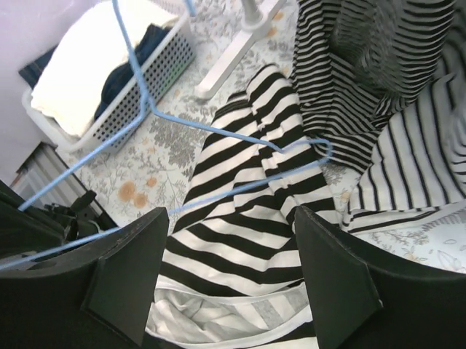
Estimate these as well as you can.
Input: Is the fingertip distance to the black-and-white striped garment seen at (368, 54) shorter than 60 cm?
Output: Yes.
